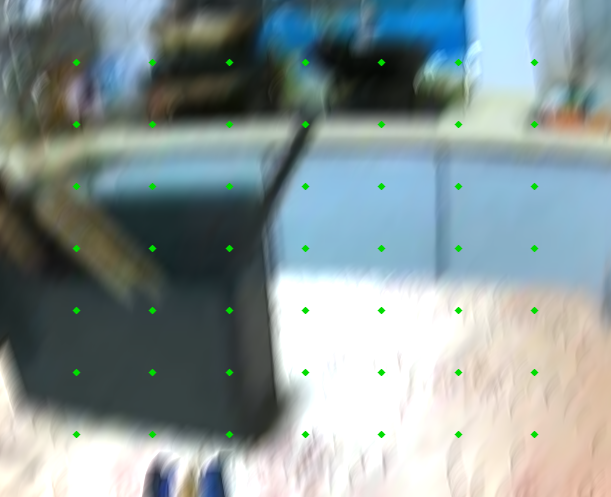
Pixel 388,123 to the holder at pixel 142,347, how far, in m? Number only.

0.9

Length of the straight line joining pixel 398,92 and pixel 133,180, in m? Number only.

0.7

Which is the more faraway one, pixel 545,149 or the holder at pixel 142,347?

pixel 545,149

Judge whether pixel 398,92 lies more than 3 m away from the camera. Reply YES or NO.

NO

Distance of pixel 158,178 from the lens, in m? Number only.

1.3

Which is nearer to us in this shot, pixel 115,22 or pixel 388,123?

pixel 388,123

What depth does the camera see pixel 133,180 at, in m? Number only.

1.3

